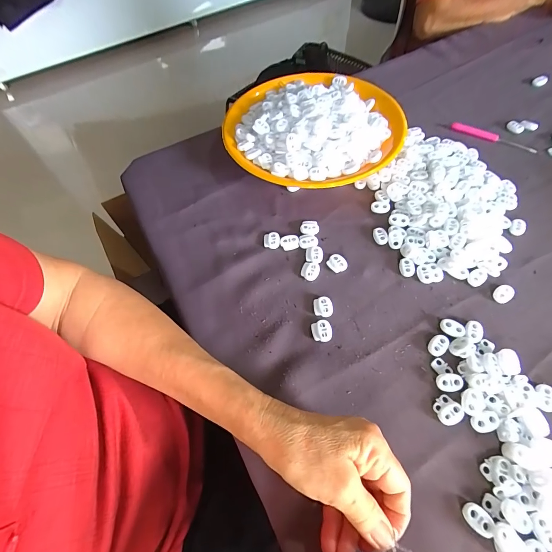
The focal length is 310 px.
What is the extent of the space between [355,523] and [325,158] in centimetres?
35.2

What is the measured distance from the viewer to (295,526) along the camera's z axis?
23.5 cm

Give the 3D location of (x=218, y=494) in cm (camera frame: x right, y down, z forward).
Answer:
(-5.8, 22.1, 31.3)

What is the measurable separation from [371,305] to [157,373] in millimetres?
214

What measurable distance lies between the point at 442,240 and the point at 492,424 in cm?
18.7

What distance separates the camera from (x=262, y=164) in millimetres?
397

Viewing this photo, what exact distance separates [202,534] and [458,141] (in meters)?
0.555

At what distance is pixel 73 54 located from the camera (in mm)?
1786

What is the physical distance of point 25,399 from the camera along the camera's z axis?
194 mm

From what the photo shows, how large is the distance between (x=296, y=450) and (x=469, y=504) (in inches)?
5.88

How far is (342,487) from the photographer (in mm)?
191

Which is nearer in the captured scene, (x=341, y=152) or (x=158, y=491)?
(x=158, y=491)

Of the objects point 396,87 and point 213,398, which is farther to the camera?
point 396,87

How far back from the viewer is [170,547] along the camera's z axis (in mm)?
269

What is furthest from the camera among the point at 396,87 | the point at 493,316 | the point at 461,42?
the point at 461,42

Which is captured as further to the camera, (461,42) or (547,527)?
(461,42)

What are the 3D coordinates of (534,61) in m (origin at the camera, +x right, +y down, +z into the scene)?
(0.453, -0.376, 0.542)

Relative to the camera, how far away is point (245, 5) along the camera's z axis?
2024mm

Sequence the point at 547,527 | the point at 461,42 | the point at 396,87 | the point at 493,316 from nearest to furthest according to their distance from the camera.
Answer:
1. the point at 547,527
2. the point at 493,316
3. the point at 396,87
4. the point at 461,42

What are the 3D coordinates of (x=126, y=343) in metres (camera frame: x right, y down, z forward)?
(-0.118, 0.053, 0.244)

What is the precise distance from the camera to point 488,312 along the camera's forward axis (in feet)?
1.020

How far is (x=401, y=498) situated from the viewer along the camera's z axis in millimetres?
210

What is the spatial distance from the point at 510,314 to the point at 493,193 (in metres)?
0.163
